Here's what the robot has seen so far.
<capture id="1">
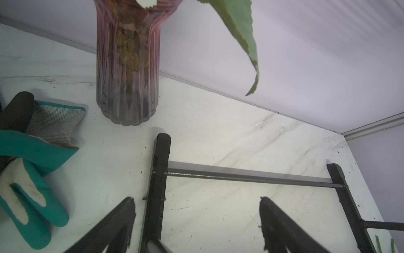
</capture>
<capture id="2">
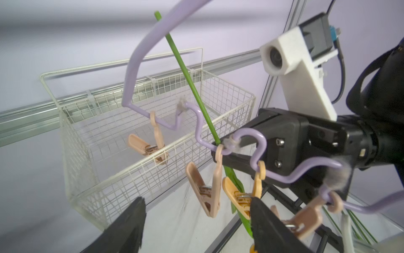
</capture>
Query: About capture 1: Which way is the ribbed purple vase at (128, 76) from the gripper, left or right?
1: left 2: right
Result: 1
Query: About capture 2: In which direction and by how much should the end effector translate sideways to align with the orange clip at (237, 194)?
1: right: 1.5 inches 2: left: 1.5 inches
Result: 1
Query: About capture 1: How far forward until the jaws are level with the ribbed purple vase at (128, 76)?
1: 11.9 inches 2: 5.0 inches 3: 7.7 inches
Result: 2
